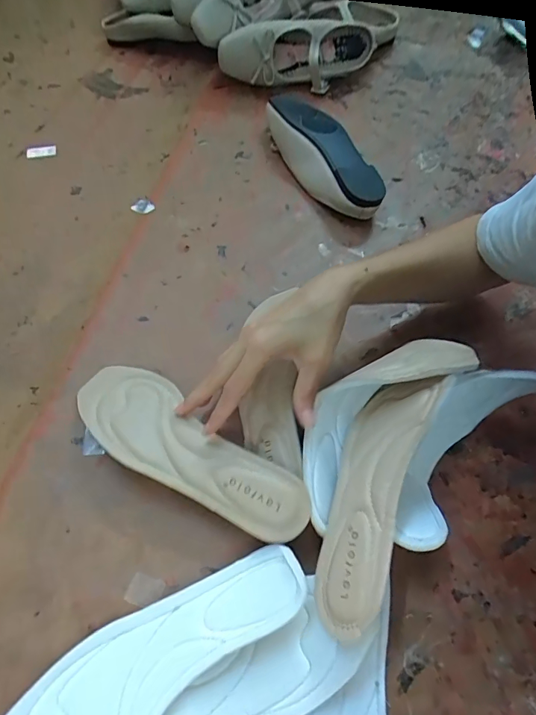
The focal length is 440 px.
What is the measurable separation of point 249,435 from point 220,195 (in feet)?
1.086

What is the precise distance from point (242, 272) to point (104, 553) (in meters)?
0.320

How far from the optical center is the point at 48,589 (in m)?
0.337

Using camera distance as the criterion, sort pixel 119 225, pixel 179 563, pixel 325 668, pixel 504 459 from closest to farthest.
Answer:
pixel 325 668 → pixel 179 563 → pixel 504 459 → pixel 119 225

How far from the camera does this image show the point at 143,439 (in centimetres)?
36.7

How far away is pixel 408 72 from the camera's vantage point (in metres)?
0.754

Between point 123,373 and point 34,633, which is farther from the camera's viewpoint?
point 123,373

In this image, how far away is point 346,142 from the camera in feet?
1.925

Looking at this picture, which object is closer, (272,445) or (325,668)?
(325,668)

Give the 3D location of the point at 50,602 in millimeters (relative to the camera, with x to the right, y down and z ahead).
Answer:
(-167, 188, 332)

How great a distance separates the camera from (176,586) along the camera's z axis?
341 mm

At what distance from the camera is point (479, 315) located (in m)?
0.498

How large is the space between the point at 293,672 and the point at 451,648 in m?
0.123

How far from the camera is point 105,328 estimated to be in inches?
18.15

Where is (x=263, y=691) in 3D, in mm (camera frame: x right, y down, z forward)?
(-3, 235, 305)

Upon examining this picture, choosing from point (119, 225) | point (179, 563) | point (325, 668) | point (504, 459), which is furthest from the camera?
point (119, 225)

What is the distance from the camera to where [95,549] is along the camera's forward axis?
0.353 metres

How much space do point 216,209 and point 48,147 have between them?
0.303 metres

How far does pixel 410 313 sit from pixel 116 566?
38.5cm

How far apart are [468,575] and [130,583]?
0.895 ft

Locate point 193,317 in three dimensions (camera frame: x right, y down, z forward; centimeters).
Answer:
(-8.1, -4.3, 47.3)

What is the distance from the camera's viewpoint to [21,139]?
648 mm
